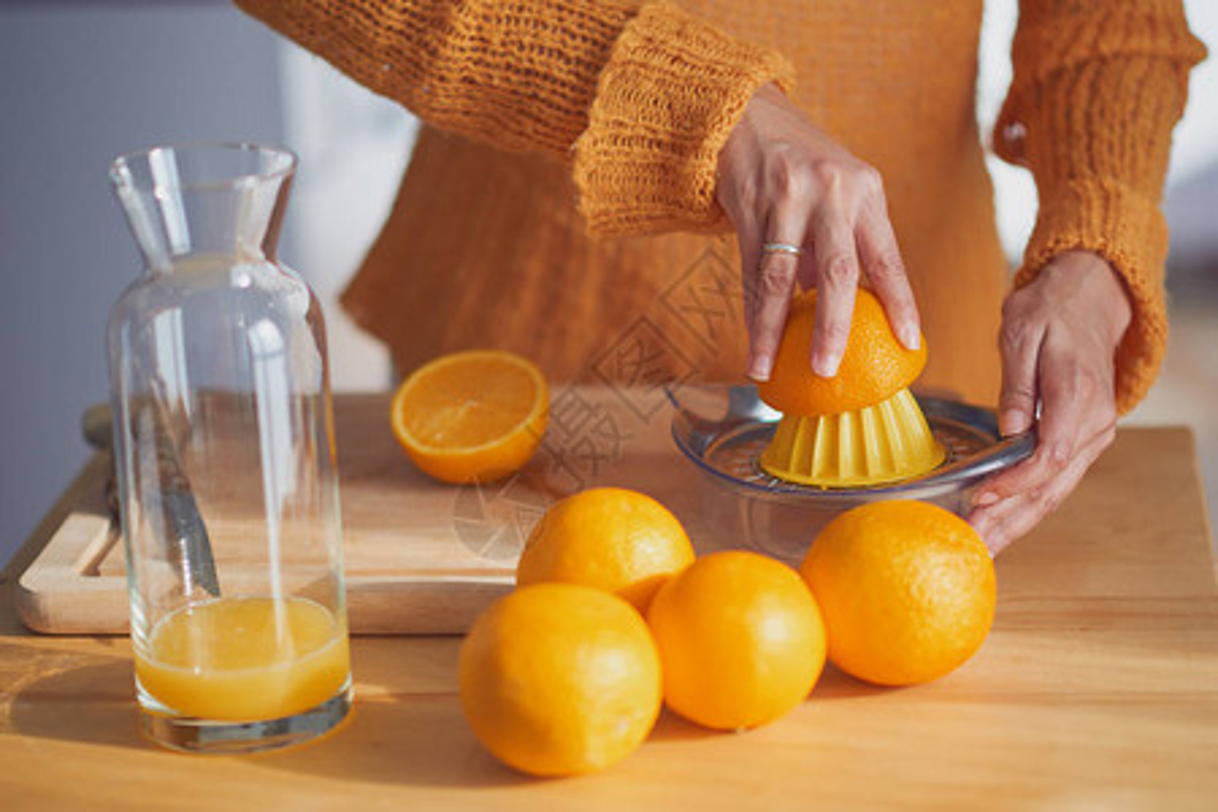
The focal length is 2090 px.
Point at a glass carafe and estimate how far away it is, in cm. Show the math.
Pixel: (223, 458)
Edge pixels: (201, 144), (250, 745)
Apparent size = √((250 − 201)² + (745 − 144)²) = 603 px
Real size ≈ 21.8 cm
Depth = focal length × real size ÷ apparent size = 2090 × 21.8 ÷ 603 = 75.6 cm
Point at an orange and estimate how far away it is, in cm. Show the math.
Pixel: (558, 680)
Edge pixels: (461, 664), (661, 696)
Apparent size = √((661 − 461)² + (696 − 664)²) = 203 px
Real size ≈ 6.9 cm
Depth = focal length × real size ÷ apparent size = 2090 × 6.9 ÷ 203 = 71.0 cm
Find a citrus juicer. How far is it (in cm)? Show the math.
Pixel: (802, 504)
Edge pixels: (696, 469), (1032, 450)
Apparent size = √((1032 − 696)² + (469 − 450)²) = 337 px
Real size ≈ 14.6 cm
Depth = focal length × real size ÷ apparent size = 2090 × 14.6 ÷ 337 = 90.5 cm
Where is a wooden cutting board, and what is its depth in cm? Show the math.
Pixel: (404, 515)
Edge pixels: (20, 596), (686, 461)
Apparent size = √((686 − 20)² + (596 − 461)²) = 680 px
Real size ≈ 31.3 cm
Depth = focal length × real size ÷ apparent size = 2090 × 31.3 ÷ 680 = 96.2 cm
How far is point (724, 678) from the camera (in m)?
0.737
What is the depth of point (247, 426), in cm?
75.7
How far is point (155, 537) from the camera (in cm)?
77.0
